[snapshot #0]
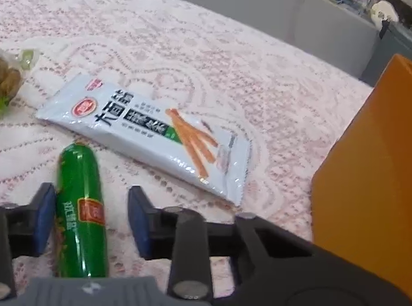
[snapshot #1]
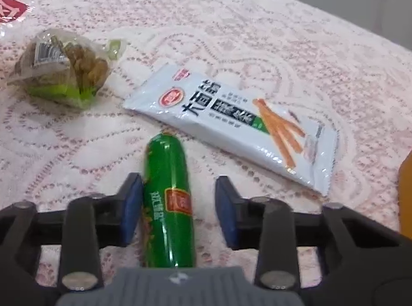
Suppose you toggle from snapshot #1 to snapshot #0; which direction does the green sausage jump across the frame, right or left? left
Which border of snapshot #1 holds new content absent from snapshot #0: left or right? left
